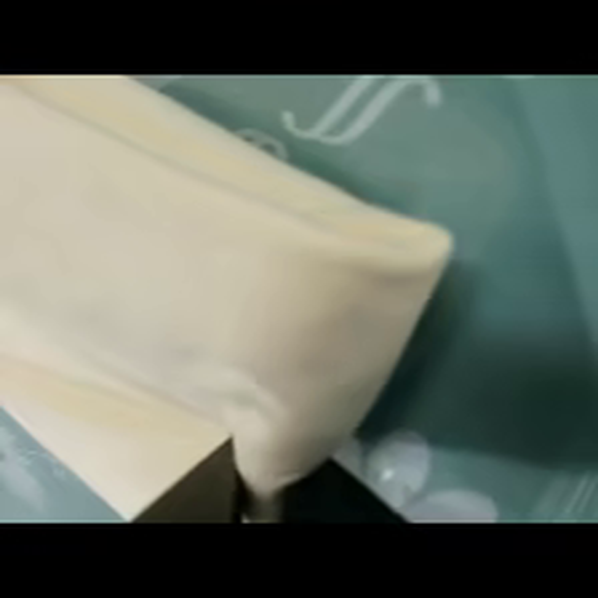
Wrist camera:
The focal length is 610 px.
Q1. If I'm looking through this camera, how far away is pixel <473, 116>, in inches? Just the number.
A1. 4.2

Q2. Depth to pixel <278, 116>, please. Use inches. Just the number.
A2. 5.3

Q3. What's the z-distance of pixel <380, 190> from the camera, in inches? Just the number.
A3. 5.0

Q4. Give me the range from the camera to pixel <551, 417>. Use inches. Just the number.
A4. 5.1

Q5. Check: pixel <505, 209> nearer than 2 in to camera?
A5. no

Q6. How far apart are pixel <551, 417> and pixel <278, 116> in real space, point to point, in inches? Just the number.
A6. 3.4

